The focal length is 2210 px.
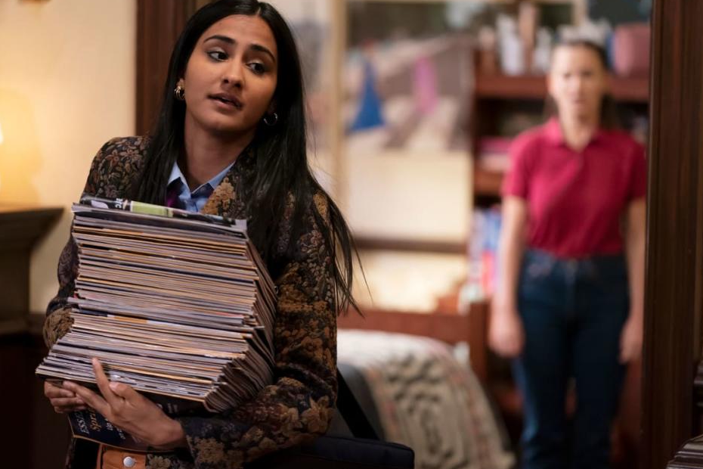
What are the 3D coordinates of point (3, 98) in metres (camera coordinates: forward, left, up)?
(4.69, 0.74, 0.29)

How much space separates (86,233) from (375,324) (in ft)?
19.5

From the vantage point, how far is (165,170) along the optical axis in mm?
3170

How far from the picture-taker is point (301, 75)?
3.22 metres

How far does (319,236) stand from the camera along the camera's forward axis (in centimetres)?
303

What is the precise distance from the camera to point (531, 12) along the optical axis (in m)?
9.61

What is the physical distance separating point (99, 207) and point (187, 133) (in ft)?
1.57

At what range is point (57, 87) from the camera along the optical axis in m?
4.58

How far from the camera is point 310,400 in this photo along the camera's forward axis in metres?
2.92

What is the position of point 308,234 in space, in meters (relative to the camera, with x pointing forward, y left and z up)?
(3.02, 0.06, 0.00)

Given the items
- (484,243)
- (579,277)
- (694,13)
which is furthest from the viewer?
(484,243)

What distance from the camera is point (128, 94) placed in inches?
177

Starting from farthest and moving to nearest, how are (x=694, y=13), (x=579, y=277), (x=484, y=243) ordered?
(x=484, y=243) > (x=579, y=277) > (x=694, y=13)

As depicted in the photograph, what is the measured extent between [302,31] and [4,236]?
7.51m

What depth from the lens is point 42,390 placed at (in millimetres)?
4520

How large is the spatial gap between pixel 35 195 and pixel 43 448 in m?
0.53

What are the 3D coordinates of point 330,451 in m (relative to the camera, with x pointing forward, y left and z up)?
(3.02, 0.03, -0.30)

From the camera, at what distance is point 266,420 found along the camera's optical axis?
2.88 meters

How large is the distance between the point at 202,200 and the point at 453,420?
447 centimetres

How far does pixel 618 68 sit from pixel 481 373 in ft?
4.70

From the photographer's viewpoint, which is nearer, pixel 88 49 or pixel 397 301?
pixel 88 49

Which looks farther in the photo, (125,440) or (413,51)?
(413,51)

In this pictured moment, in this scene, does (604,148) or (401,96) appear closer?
(604,148)
